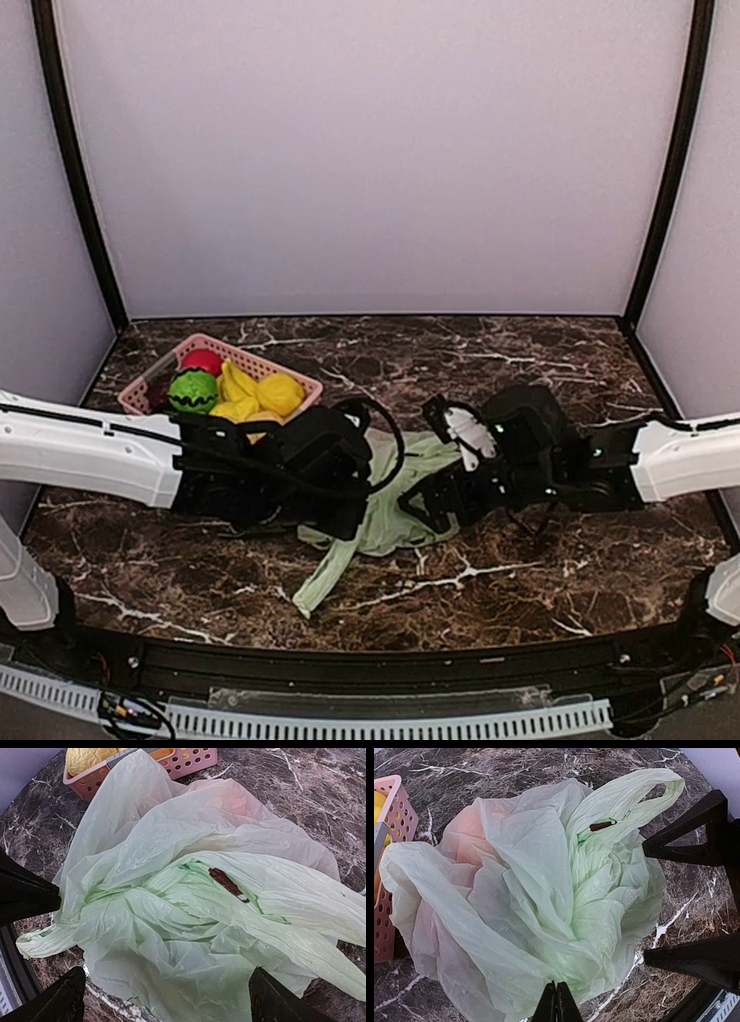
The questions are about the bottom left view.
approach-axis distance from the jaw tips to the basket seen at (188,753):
22.5 cm
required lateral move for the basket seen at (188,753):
right
